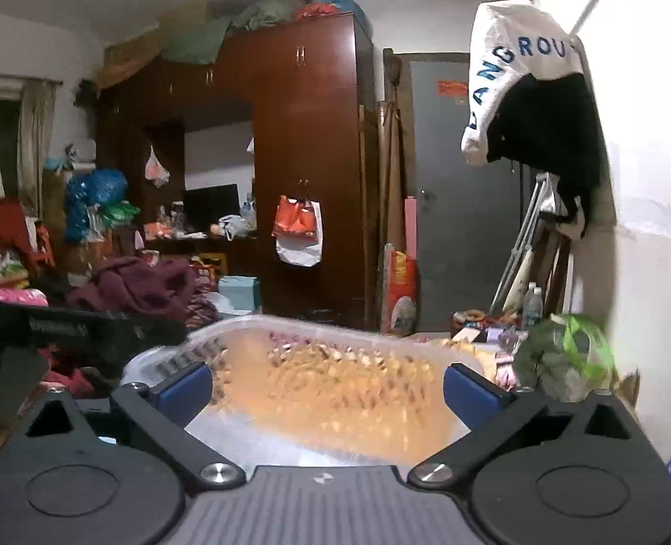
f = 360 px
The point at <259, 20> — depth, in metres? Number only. 2.233
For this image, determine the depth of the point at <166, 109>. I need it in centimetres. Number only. 263.5
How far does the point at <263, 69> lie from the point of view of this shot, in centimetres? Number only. 231.9
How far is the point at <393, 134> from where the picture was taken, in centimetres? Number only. 252.7
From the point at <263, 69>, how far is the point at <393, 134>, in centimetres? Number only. 106.4
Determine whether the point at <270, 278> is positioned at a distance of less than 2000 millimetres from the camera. No.
